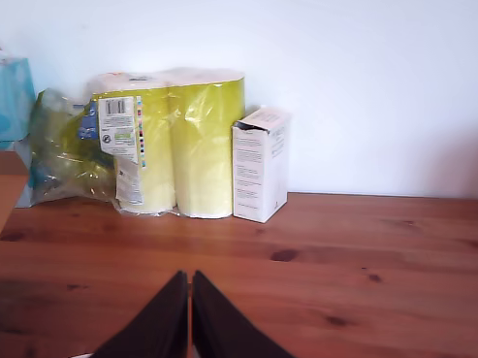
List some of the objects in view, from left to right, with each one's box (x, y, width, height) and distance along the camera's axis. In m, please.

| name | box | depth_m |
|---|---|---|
| clear plastic bag | [29, 89, 86, 116] | 0.768 |
| yellow paper towel pack | [89, 73, 86, 141] | 0.689 |
| yellow paper towel pack | [160, 69, 84, 149] | 0.628 |
| white box | [233, 108, 57, 115] | 0.622 |

